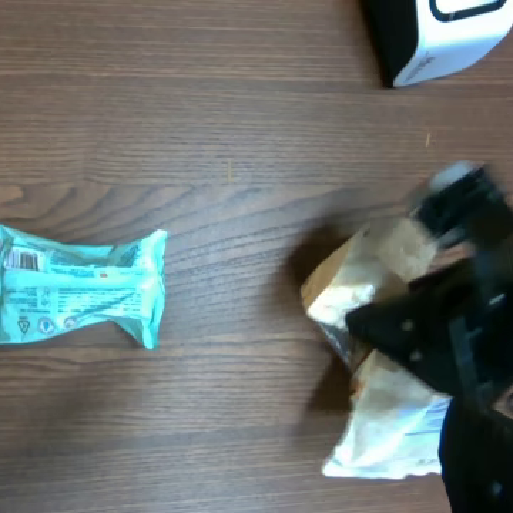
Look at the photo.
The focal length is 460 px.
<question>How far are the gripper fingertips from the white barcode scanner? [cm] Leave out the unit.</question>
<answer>37.2</answer>
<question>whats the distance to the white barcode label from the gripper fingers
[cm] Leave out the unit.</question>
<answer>25.6</answer>
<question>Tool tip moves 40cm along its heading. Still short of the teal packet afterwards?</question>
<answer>No</answer>
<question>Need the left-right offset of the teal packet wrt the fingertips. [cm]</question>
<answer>left 8.6</answer>
